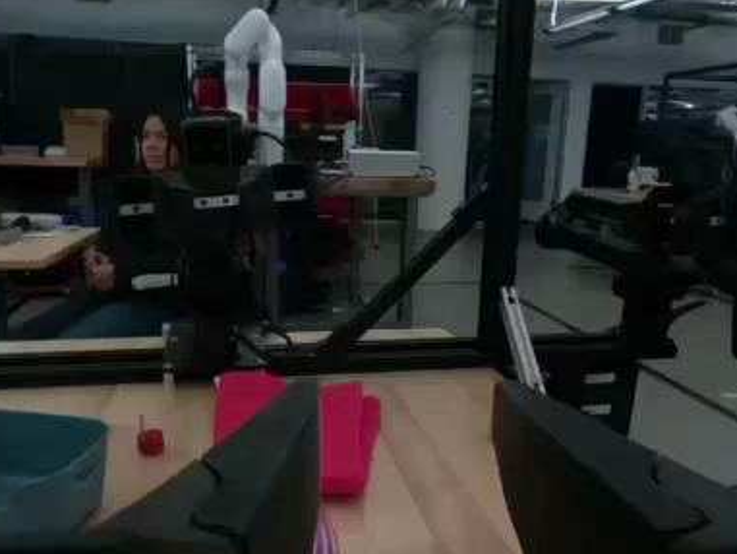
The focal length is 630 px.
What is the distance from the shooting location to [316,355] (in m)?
0.78

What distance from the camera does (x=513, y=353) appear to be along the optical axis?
77.8 centimetres

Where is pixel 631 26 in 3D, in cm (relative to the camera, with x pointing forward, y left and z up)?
(490.1, -200.7, 191.2)

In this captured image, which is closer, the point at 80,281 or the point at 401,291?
the point at 401,291

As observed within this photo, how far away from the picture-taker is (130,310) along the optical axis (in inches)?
73.63

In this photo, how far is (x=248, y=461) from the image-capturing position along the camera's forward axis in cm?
7.1

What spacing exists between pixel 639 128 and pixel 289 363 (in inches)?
191.23

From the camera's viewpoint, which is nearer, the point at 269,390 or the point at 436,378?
the point at 269,390

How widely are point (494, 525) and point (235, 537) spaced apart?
0.47m

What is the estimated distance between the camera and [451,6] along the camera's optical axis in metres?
5.10

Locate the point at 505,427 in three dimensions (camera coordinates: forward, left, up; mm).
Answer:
(98, -22, -24)

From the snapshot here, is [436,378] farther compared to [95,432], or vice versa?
[436,378]

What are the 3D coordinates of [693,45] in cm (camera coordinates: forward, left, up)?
(499.4, -252.7, 179.7)

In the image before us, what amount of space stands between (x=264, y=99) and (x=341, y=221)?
115.2 centimetres

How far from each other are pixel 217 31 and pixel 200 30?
12.5 centimetres

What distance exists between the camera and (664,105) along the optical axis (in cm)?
495.2

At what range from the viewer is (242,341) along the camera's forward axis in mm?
797

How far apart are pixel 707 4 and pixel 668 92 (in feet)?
2.19

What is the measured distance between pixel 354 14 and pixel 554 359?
466.3 cm

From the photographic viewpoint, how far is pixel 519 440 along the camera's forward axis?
0.09m

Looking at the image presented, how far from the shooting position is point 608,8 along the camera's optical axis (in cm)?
478.6

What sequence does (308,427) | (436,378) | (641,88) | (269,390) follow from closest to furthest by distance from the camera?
(308,427) → (269,390) → (436,378) → (641,88)

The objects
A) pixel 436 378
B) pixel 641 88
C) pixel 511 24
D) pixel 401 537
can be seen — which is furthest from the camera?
pixel 641 88
